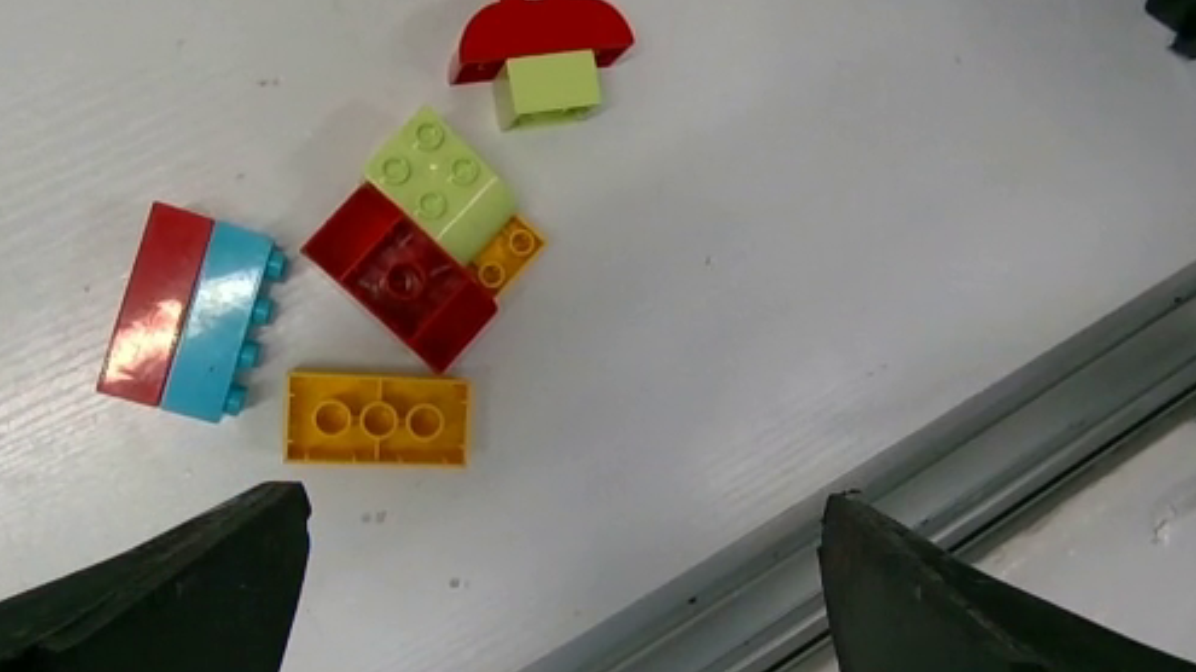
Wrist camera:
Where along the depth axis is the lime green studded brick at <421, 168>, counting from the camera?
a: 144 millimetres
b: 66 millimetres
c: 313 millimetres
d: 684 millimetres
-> c
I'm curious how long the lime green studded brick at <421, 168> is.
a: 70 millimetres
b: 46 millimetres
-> b
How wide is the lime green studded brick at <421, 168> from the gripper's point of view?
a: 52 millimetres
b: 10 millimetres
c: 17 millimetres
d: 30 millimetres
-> d
